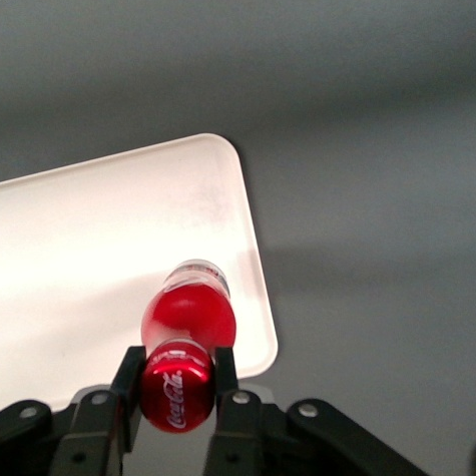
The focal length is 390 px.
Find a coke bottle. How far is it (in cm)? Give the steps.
Position in the image: (188, 318)
Endpoints: (144, 345), (223, 346)
Size in pixels = sqrt((223 - 144)**2 + (346 - 345)**2) = 79 px
Actual size ~ 3.7 cm
Distance = focal length * actual size / size in pixels = 390 * 3.7 / 79 = 18.3 cm
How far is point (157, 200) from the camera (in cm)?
40.9
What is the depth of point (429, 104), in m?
0.384
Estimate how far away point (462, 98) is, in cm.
38.2
